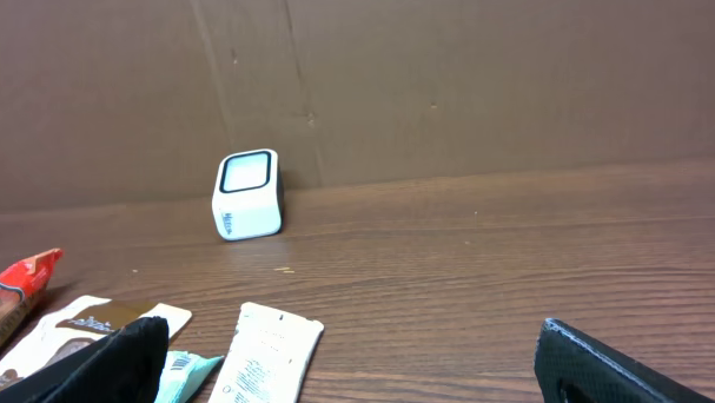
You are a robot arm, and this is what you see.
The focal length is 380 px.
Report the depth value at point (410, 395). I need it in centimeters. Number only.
28.2
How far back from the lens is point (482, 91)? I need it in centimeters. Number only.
55.7
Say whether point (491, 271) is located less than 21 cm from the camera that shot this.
no
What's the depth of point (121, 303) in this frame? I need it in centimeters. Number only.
40.9
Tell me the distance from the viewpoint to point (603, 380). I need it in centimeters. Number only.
7.1
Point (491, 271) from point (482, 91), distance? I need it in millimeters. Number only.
287
